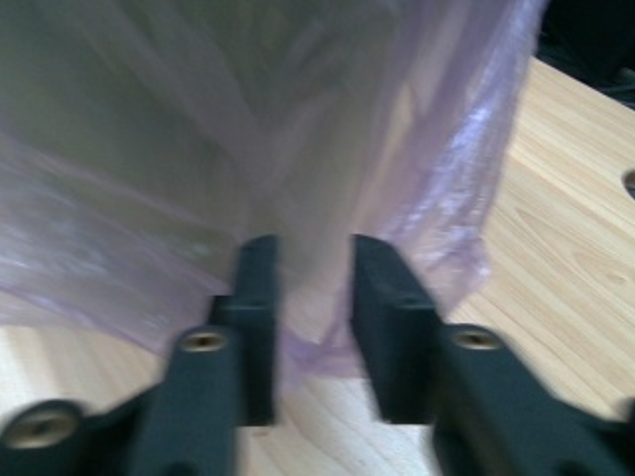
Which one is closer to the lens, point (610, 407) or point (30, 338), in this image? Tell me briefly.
Looks like point (30, 338).
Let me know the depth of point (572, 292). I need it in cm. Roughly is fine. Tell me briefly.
Estimated at 24 centimetres.
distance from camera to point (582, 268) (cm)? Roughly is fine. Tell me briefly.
I'd say 25 centimetres.
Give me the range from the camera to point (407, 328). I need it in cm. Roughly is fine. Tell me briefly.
The camera is 7 centimetres from point (407, 328).
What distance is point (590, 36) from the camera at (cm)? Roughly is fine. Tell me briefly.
157 centimetres from the camera.
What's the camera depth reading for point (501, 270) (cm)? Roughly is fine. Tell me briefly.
The depth is 24 centimetres.
